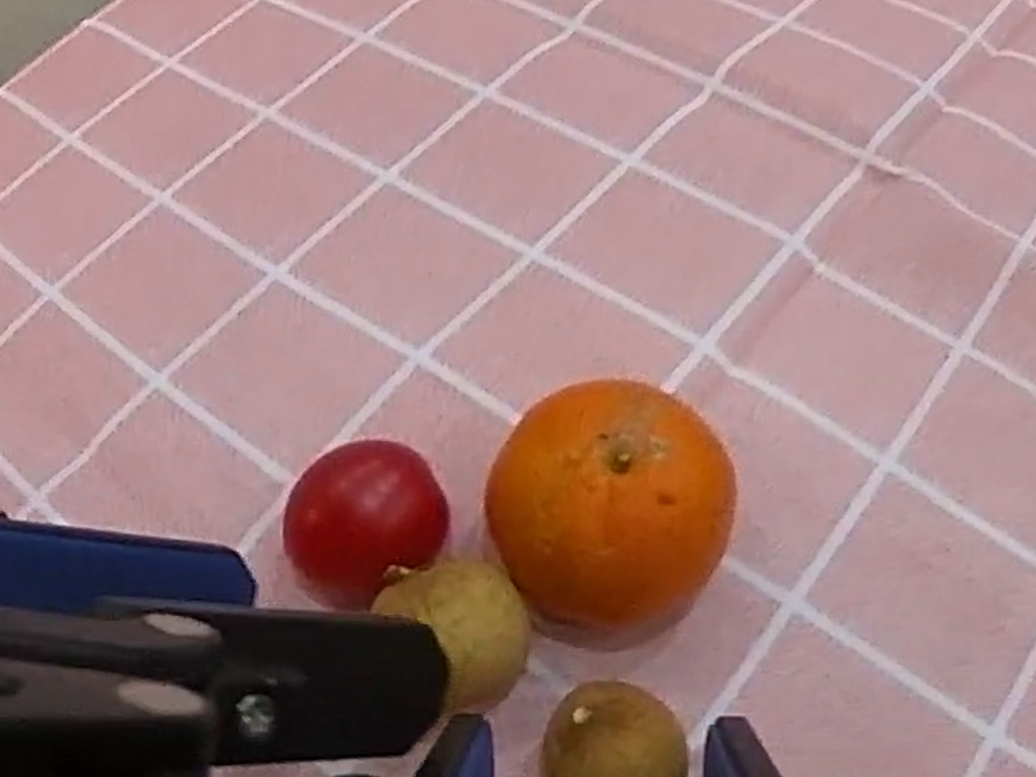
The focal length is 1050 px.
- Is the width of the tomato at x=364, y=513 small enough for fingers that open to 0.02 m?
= no
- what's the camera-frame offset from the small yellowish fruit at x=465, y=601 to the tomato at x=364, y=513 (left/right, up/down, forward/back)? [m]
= 0.019 to the left, 0.014 up and 0.008 forward
